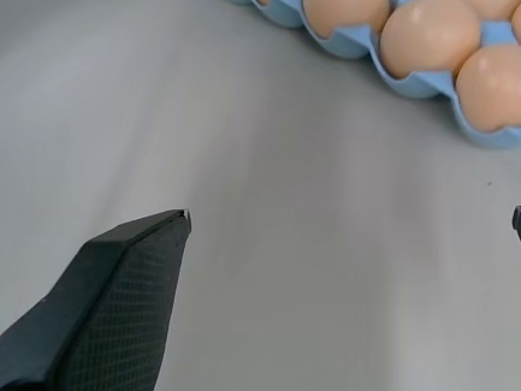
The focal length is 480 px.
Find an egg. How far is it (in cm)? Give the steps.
Location: (430, 35)
Edges: (381, 39), (479, 28)
Size in pixels = √((479 - 381)² + (39 - 28)²) = 99 px
Real size ≈ 4.4 cm
Distance = focal length · real size / size in pixels = 480 · 4.4 / 99 = 21.3 cm
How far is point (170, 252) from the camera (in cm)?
9.1
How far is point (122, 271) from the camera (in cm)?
6.9
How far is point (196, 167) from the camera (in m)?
0.217
